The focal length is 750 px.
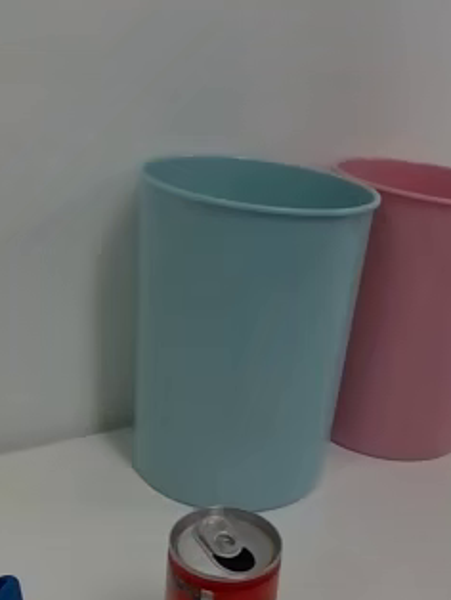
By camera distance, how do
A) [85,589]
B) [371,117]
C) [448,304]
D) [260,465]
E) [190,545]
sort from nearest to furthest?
[190,545]
[85,589]
[260,465]
[448,304]
[371,117]

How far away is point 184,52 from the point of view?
21.88 inches

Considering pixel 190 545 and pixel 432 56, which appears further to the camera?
pixel 432 56

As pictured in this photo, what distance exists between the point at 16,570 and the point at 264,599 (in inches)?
7.88

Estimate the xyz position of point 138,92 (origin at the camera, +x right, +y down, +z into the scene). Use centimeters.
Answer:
(-5.9, -14.2, 55.0)

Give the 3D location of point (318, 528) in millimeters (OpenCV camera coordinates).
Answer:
(66, 164, 521)

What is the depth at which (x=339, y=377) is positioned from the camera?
53.9 centimetres

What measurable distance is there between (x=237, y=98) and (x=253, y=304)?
0.626ft

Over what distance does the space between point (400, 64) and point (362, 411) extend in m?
0.299

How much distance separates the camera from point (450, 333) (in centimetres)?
57.6

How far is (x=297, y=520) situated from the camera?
52.7 centimetres

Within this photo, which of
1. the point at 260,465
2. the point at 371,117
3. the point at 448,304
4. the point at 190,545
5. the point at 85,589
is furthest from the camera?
the point at 371,117

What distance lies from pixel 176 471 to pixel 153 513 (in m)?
0.033

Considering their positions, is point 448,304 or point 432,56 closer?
point 448,304

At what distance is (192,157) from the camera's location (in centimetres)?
57.6

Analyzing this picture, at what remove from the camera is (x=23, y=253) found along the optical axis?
21.53 inches

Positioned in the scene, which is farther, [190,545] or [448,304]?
[448,304]

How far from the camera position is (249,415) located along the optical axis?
19.98 inches

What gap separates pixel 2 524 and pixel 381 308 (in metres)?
0.312

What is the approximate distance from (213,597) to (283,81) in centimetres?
41.4

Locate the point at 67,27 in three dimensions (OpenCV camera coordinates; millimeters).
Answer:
(-99, -172, 513)

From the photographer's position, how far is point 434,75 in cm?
67.7

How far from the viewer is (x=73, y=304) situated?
0.578m
